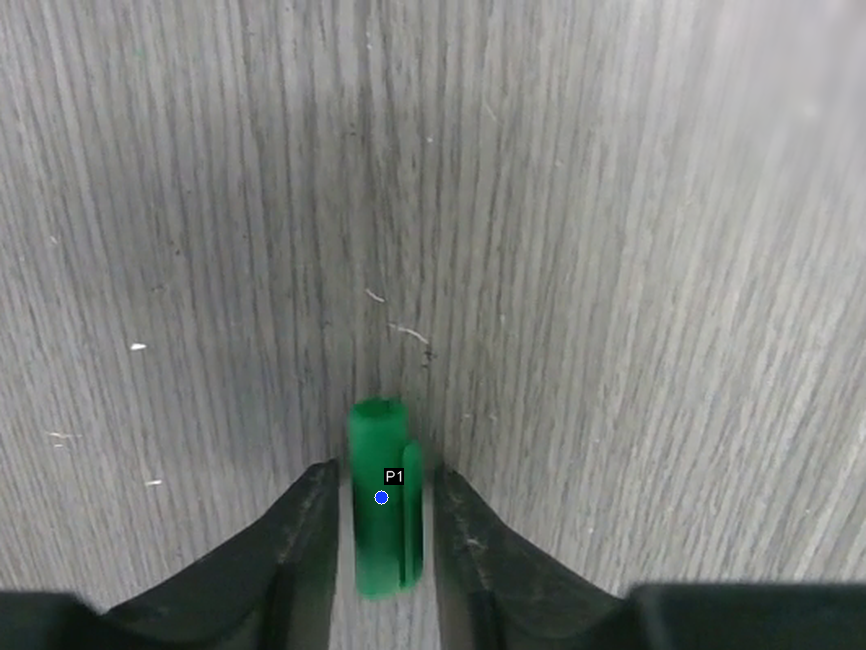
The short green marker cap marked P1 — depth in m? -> 0.139
